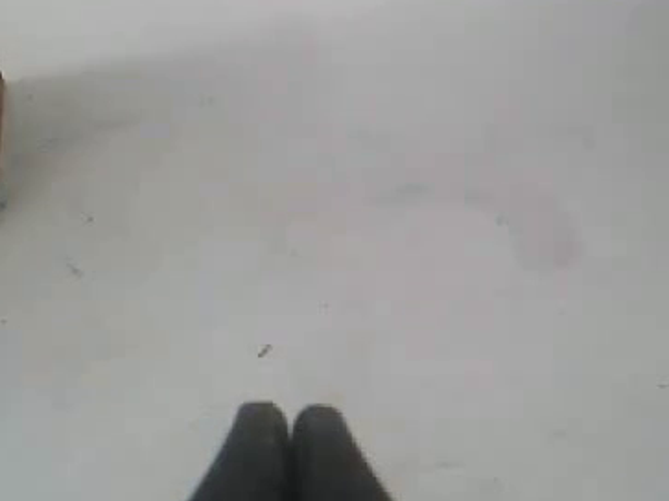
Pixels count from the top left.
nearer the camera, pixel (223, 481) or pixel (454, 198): Pixel (223, 481)
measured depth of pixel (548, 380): 13.0 inches
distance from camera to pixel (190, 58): 20.8 inches
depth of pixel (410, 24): 21.0 inches
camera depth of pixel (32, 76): 20.9 inches
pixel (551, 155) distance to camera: 16.8 inches
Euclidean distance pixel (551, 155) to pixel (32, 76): 12.0 inches
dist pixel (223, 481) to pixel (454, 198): 12.8 inches
